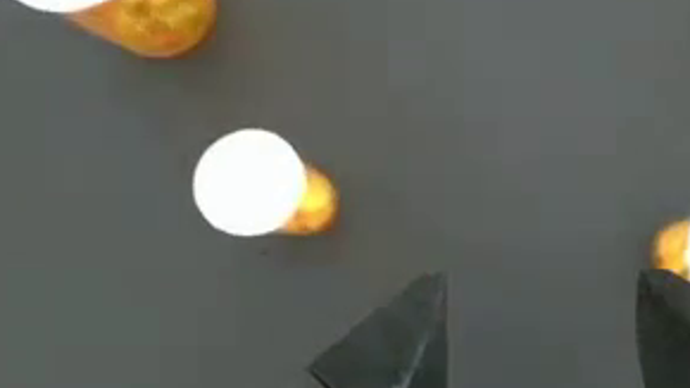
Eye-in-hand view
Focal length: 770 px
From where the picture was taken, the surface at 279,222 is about 19.9 cm away.
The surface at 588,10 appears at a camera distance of 25.0 cm.
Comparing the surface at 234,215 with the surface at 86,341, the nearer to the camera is the surface at 234,215.
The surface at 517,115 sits 25.1 cm from the camera.
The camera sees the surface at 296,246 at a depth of 26.1 cm.
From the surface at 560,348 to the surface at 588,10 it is 11.3 cm.
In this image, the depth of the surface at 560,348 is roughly 24.1 cm.
